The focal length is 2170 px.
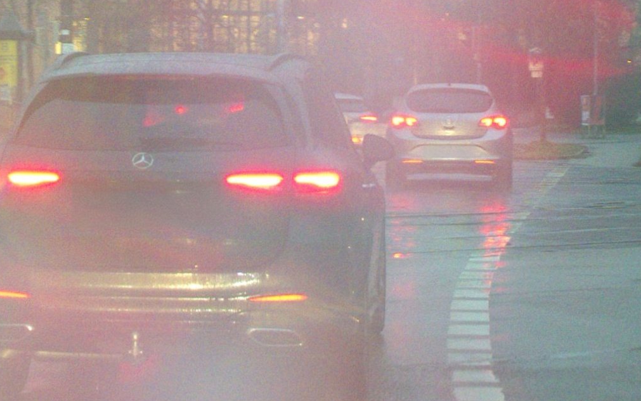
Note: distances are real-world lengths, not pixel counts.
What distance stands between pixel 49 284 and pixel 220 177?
83 cm

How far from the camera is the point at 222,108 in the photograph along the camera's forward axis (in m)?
8.84

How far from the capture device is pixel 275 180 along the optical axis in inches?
349

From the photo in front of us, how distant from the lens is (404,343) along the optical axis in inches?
345

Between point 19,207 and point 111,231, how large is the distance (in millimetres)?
395

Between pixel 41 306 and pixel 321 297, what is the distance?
1145 mm

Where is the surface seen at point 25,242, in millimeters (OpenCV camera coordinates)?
(-1205, 173, 8838)

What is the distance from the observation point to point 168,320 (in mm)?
8748

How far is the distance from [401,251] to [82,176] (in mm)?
1334

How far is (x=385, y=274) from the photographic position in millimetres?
8769

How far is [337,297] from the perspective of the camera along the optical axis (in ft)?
28.8

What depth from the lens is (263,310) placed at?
8774 mm

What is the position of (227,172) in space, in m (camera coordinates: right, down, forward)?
(-0.38, -0.11, 8.83)

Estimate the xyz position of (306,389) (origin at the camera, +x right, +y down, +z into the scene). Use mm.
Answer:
(-56, 756, 8769)

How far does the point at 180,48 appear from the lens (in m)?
8.80

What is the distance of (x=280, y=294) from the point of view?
8632 mm

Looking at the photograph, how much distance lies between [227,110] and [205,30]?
34 centimetres

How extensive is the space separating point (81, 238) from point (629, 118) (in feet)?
205
